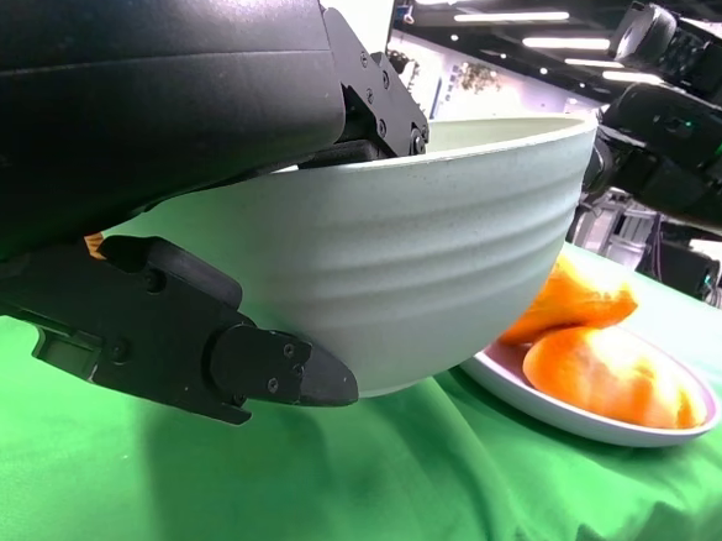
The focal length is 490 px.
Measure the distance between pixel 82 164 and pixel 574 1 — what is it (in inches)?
216.20

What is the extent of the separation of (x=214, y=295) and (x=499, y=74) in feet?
18.82

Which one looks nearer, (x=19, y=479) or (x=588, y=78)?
(x=19, y=479)

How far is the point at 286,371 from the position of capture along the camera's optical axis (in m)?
0.12

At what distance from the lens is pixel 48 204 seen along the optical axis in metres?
0.06

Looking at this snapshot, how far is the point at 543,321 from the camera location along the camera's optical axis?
0.33m

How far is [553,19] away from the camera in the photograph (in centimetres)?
464.0

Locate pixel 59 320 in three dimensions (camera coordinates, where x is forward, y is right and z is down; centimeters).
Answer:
(8.2, -5.2, 0.9)

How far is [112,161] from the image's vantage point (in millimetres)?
67

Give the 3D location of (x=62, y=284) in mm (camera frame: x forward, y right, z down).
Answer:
(82, -51, 2)

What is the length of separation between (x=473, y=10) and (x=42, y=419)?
5495mm

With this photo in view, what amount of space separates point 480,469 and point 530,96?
5724mm

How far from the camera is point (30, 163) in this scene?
6.1cm

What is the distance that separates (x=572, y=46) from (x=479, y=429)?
5.59m

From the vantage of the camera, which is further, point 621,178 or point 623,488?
point 621,178

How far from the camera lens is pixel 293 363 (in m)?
0.13

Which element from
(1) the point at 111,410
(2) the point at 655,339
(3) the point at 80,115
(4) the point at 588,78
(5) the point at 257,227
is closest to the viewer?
(3) the point at 80,115

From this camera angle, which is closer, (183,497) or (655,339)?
(183,497)

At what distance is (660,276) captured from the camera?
246.0cm

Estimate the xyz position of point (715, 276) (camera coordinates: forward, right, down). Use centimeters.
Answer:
(246.7, 180.8, 2.8)

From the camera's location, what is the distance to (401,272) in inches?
5.42

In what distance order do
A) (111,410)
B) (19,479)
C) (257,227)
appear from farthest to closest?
(111,410) > (19,479) > (257,227)

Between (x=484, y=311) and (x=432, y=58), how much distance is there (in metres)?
5.55
